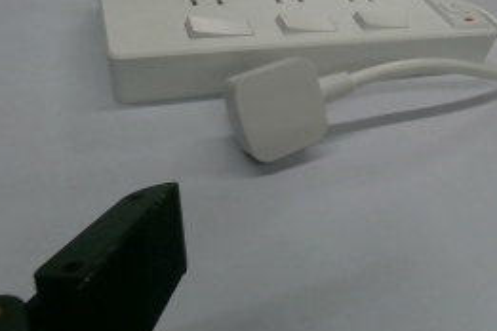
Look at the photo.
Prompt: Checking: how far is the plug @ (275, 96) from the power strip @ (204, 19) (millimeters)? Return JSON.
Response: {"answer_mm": 62}

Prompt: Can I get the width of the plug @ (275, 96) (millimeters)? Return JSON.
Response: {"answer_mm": 39}

